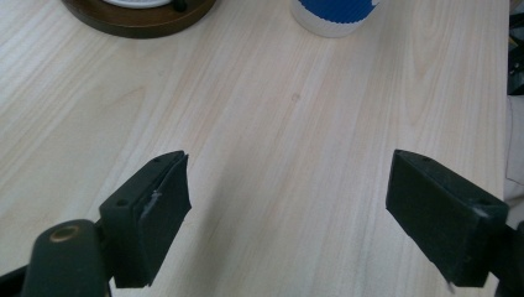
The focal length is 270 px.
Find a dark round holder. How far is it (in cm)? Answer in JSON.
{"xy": [151, 22], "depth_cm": 16.1}
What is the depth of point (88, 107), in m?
0.150
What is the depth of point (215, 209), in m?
0.144
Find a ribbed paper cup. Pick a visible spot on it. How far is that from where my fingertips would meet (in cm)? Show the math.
Where the fingertips would meet: pixel (285, 166), depth ≈ 11.4 cm
Ribbed paper cup: pixel (330, 17), depth ≈ 17.5 cm
Forward = object depth - fingertip depth = 17.5 - 11.4 = 6.1 cm
Right of the fingertips ≈ 3.5 cm
Down from the fingertips ≈ -9.3 cm
Total distance = √(forward² + right² + down²) = √(6.1² + 3.5² + (-9.3)²) = 11.7 cm
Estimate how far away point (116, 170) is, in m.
0.142
